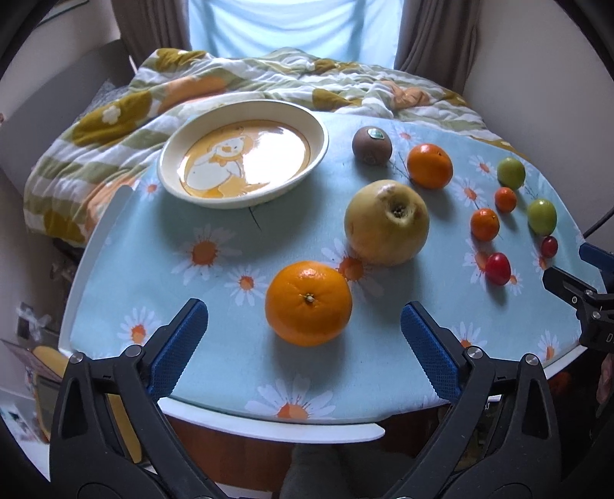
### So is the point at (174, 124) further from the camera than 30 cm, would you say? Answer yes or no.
Yes.

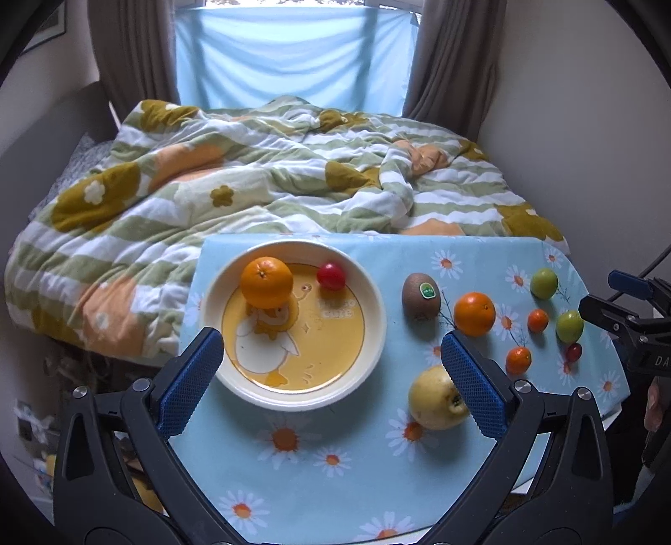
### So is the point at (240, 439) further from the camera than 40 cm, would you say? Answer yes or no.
No.

